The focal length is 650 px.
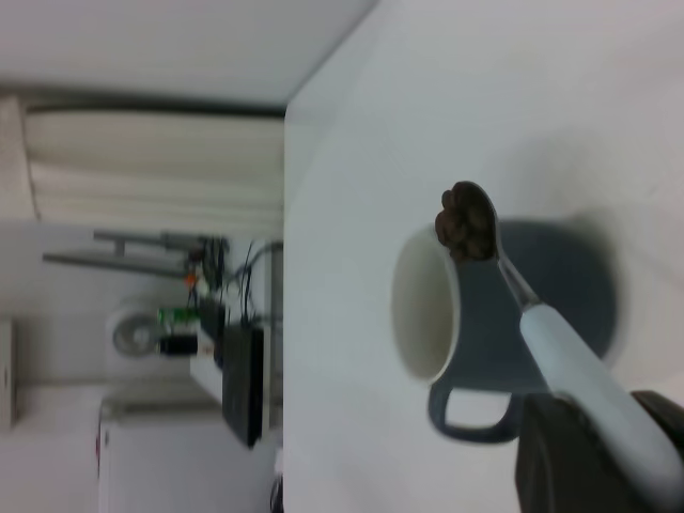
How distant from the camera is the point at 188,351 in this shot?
2.27 metres

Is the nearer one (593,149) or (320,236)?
(593,149)

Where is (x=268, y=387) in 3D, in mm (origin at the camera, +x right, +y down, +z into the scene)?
(-138, 256, 1328)

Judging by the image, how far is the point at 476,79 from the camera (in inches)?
17.01

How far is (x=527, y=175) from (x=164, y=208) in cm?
65.8

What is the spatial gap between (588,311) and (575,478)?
22.6 centimetres

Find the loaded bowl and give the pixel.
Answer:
(466, 221)

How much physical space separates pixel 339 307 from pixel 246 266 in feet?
2.64

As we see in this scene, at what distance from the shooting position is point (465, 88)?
0.45 m

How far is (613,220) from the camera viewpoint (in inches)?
12.36

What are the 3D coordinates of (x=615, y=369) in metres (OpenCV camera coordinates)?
(0.133, 0.051, 0.313)

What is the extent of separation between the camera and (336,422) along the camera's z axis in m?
0.69

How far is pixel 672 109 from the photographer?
28.2 centimetres

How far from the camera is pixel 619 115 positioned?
0.31 metres

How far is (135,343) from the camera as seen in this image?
8.067ft

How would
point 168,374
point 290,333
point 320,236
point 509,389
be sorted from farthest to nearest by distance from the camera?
point 168,374, point 290,333, point 320,236, point 509,389

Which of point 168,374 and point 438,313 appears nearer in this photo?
point 438,313

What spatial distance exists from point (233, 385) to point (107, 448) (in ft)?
3.51
